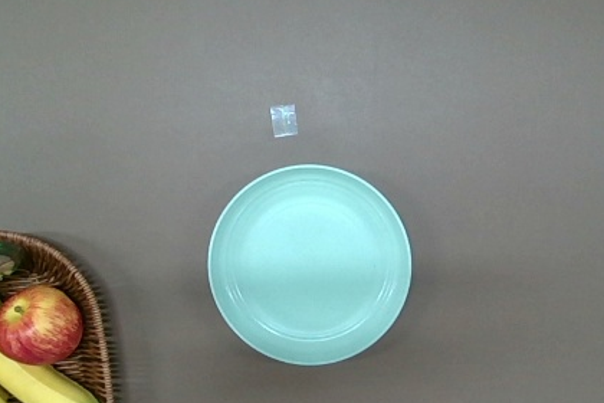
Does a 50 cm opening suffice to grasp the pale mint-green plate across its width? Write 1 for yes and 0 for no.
1
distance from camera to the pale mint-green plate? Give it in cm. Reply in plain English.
The pale mint-green plate sits 55.9 cm from the camera.
